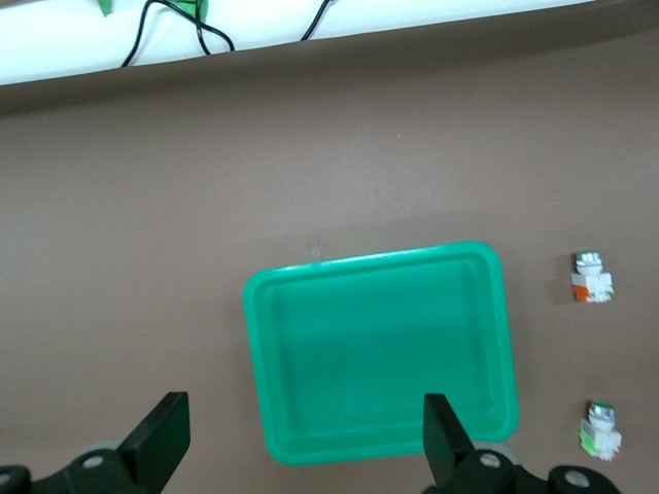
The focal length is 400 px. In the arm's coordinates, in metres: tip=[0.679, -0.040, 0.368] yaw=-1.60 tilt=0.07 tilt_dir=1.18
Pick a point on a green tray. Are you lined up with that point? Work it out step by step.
Green tray: at (355, 337)
Spot straight below the gripper: (343, 279)
Offset right in the image ≈ 0.015 m
Offset up in the image ≈ -0.079 m
Image right, in the arm's axes = (cos(yaw), sin(yaw)) = (cos(-1.60), sin(-1.60)) = (-0.029, -1.000)
Image up, in the arm's axes = (-sin(yaw), cos(yaw)) = (1.000, -0.029)
Move = offset right * image right + offset up * image up = 0.015 * (-0.029, -1.000) + (-0.079) * (1.000, -0.029) = (-0.079, -0.013) m
Goal = tip + move = (0.679, -0.040) + (-0.079, -0.013) = (0.600, -0.053) m
Distance to move = sqrt((-0.079)^2 + (-0.013)^2) = 0.080 m
Lined up (within 0.02 m)? 0.080 >= 0.02, so no
